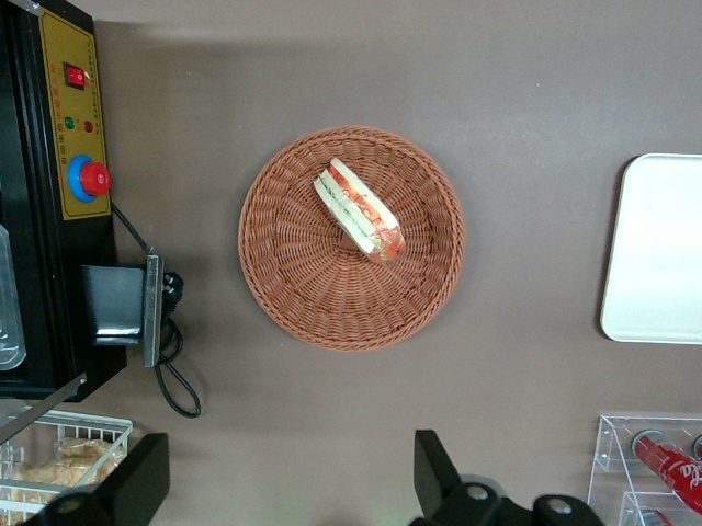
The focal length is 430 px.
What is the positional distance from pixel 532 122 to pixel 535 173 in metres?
0.07

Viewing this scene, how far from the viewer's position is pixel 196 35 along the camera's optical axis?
55.5 centimetres

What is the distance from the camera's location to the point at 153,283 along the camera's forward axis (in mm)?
544

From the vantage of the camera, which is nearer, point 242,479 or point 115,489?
point 115,489

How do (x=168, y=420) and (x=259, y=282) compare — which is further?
(x=168, y=420)

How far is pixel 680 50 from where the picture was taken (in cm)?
54.3

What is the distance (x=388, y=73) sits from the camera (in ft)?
1.83

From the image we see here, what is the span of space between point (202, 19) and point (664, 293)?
739 millimetres

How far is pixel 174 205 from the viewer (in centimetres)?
60.1

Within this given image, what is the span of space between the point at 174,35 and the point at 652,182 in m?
0.67

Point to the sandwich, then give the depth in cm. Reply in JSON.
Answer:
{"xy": [359, 208], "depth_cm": 49.8}

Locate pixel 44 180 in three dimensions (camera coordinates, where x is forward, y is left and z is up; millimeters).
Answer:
(465, 341, 97)

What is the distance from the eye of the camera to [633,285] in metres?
0.60

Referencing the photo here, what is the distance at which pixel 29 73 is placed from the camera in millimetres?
436

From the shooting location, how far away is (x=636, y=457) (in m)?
0.66

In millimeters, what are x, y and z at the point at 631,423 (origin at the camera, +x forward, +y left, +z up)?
(651, -427, -239)

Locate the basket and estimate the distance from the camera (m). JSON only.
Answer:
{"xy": [296, 296], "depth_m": 0.602}

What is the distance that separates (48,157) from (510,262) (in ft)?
1.93

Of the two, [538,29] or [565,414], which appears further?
[565,414]
